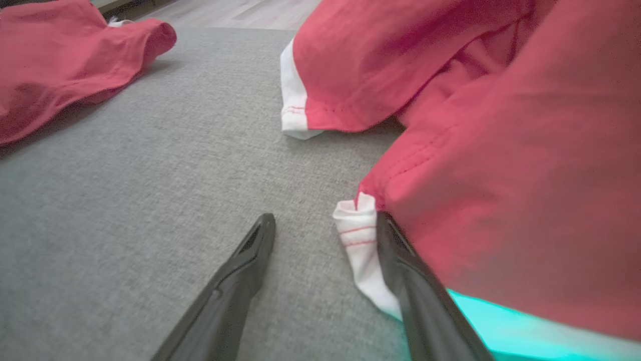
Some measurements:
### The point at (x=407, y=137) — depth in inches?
3.8 in

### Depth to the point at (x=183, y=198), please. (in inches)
4.6 in

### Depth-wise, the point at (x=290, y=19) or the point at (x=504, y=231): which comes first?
the point at (x=504, y=231)

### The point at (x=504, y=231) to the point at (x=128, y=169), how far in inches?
6.7 in

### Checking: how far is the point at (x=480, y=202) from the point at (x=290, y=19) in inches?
64.9 in

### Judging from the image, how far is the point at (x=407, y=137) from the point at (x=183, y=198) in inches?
4.1 in

